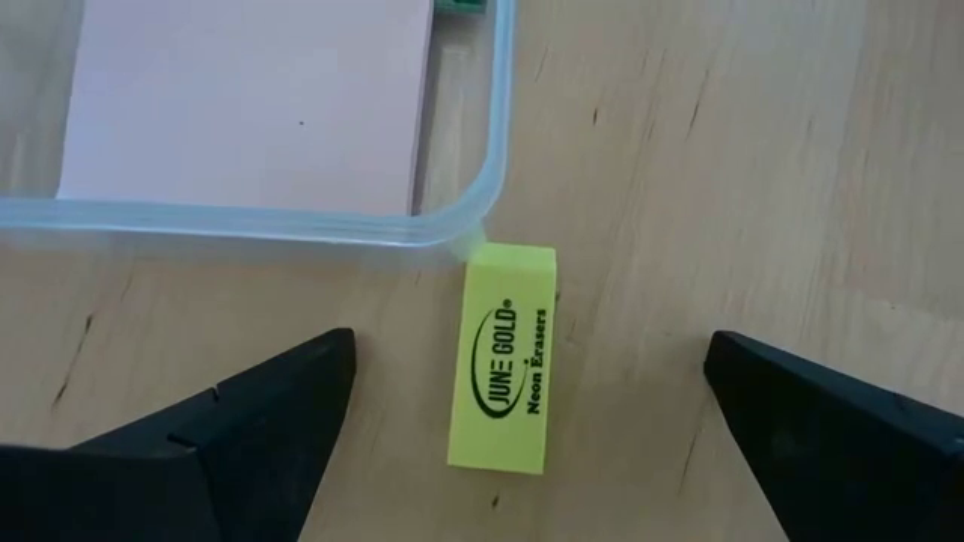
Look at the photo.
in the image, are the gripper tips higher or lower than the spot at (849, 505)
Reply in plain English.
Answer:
The gripper tips are higher in the image.
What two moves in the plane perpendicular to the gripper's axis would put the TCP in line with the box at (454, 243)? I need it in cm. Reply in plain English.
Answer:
The alignment correction needed for the box at (454, 243) in gripper coordinates is 1.7cm left and 2.4cm up.
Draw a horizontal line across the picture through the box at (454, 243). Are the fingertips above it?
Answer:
No.
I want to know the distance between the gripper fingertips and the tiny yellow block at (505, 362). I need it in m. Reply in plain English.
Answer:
The tiny yellow block at (505, 362) sits 0.009m from the gripper's fingertips.
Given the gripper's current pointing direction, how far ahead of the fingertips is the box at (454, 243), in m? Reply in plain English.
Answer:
Counting only the direction the gripper points, the box at (454, 243) is ahead of the jaw tips by 0.010m.
